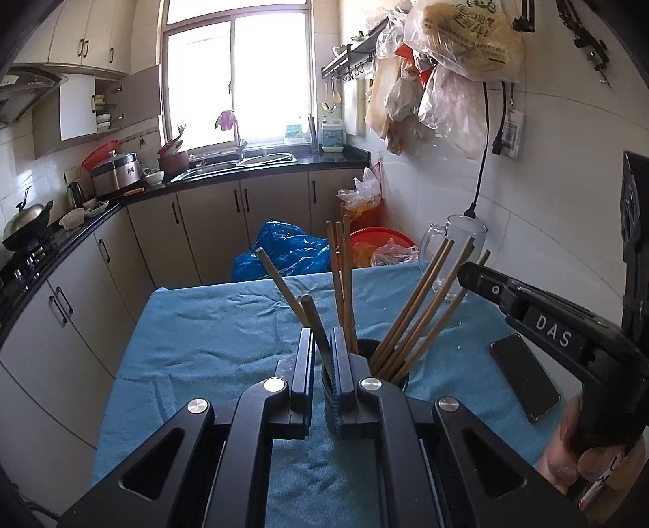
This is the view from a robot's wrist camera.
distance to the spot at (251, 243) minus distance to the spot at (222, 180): 0.223 meters
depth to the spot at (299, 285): 0.489 meters
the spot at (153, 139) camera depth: 1.335 meters
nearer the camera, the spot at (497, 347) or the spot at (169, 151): The spot at (497, 347)
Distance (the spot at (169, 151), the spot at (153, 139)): 0.323 meters
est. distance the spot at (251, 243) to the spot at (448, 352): 1.257 meters
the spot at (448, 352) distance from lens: 0.341 meters
